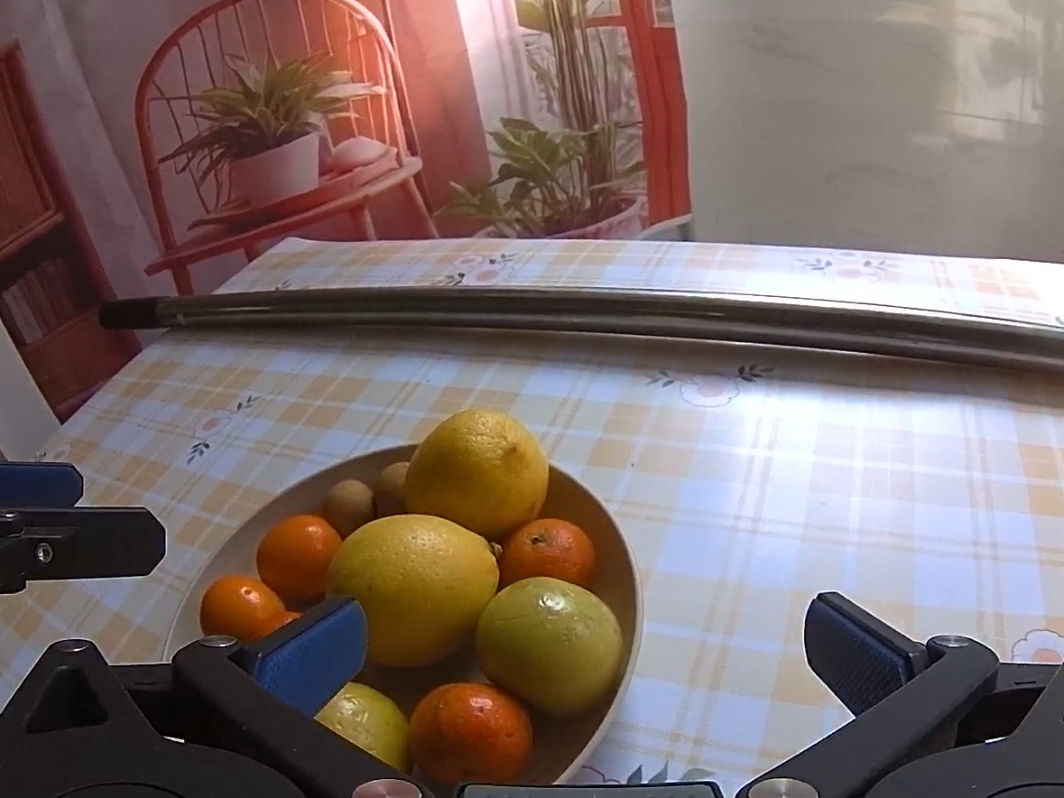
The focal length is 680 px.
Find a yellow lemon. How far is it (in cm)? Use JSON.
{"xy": [479, 471], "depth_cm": 24.9}
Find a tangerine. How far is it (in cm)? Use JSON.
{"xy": [469, 732], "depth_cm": 18.5}
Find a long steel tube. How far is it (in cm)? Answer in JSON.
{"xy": [905, 333], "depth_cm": 33.5}
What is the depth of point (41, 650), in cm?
27.0
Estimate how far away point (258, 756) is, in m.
0.07
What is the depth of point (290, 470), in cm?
35.5
